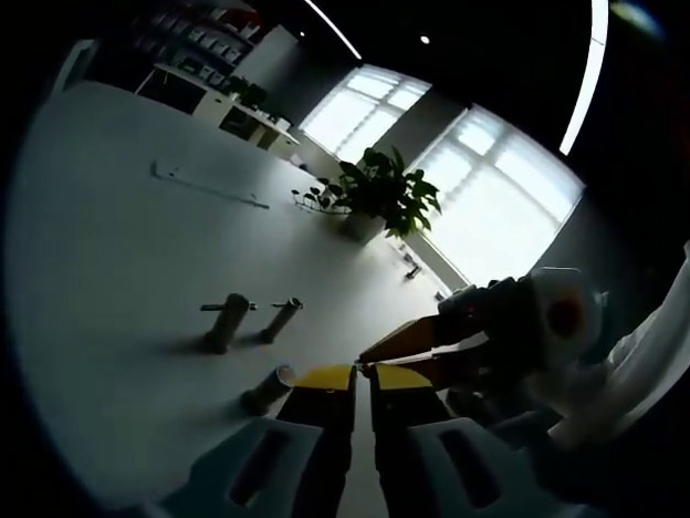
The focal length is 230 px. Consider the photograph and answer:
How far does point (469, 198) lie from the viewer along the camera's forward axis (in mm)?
2252

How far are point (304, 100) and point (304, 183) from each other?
13.932 ft

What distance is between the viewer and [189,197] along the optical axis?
1.060ft

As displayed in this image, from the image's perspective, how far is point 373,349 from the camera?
128 millimetres

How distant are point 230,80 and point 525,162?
12.799 feet

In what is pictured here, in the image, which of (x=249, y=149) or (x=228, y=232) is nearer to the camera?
(x=228, y=232)

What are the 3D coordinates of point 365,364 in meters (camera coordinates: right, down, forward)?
(0.011, 0.062, 0.127)

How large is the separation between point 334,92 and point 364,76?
648 mm

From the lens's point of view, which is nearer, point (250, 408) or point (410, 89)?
point (250, 408)

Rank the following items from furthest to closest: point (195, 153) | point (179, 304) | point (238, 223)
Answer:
point (195, 153) → point (238, 223) → point (179, 304)

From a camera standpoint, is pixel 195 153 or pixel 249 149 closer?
pixel 195 153

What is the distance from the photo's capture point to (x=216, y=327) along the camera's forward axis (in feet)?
0.58

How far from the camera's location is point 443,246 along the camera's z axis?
2.37 metres

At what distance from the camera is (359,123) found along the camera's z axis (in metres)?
3.25

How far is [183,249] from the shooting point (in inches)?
9.50

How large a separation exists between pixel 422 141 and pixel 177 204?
113.91 inches

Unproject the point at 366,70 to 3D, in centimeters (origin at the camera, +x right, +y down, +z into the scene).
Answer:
(34.7, -360.5, 338.8)

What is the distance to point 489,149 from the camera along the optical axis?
7.016 ft

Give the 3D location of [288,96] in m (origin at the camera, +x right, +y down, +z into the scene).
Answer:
(-1.358, -3.700, 4.317)

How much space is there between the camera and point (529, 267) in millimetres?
1846

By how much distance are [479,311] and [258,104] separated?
4078mm

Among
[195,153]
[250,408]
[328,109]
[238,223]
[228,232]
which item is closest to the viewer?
[250,408]

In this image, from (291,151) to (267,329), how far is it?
11.241ft
